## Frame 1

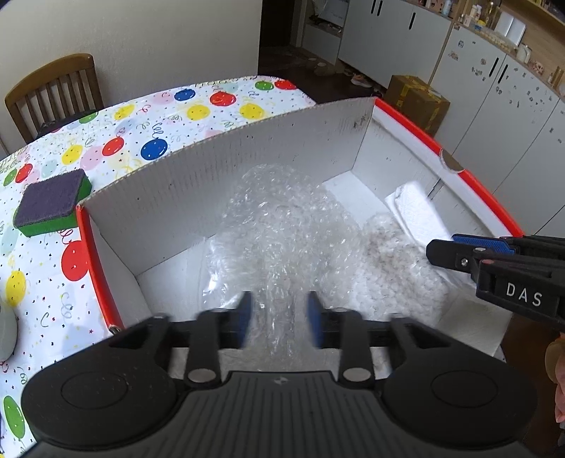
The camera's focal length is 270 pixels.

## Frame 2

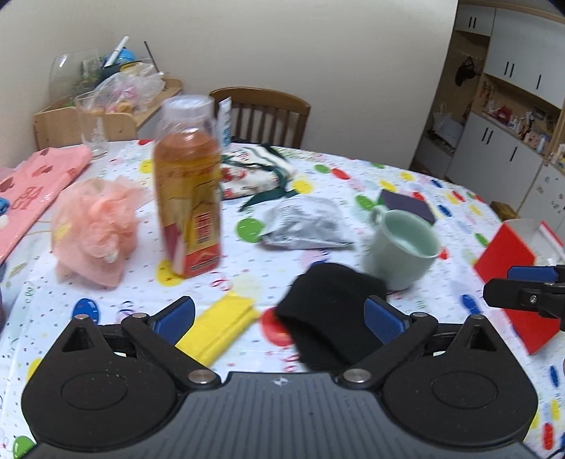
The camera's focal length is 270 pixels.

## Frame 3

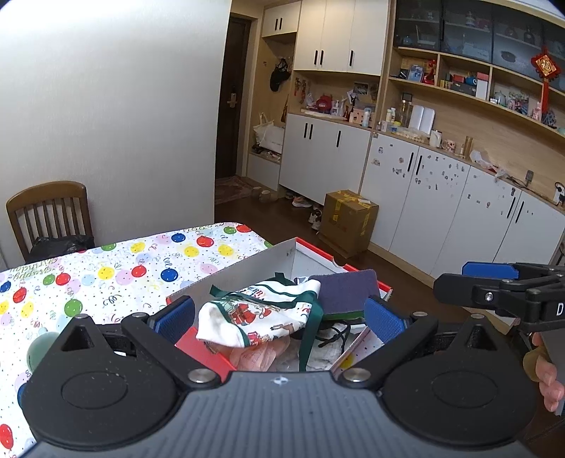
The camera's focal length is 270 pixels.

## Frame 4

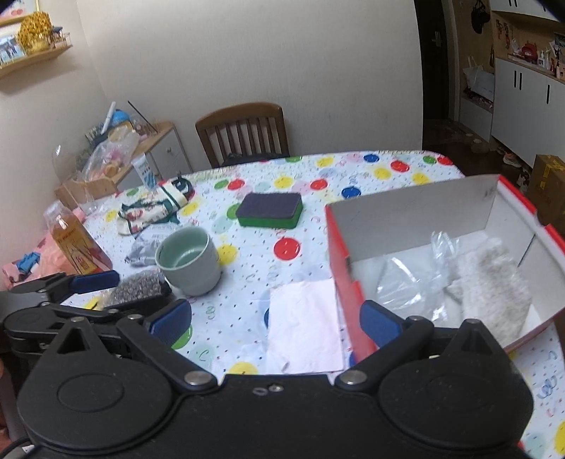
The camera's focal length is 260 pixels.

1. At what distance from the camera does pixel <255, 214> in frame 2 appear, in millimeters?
376 mm.
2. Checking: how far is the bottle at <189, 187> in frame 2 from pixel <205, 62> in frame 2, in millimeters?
998 mm.
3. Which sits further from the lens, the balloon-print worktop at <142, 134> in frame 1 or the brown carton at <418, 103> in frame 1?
The brown carton.
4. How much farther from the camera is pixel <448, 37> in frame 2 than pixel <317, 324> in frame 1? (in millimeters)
757 mm.
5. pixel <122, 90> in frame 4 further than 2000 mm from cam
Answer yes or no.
No.
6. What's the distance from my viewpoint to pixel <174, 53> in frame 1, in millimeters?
813 mm.
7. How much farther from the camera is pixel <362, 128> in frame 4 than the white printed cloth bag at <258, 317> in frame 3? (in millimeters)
870 mm.
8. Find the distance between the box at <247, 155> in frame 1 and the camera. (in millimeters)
191 mm.
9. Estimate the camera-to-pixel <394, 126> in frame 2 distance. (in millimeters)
1195 mm.
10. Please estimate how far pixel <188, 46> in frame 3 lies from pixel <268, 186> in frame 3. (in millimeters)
2025 mm.
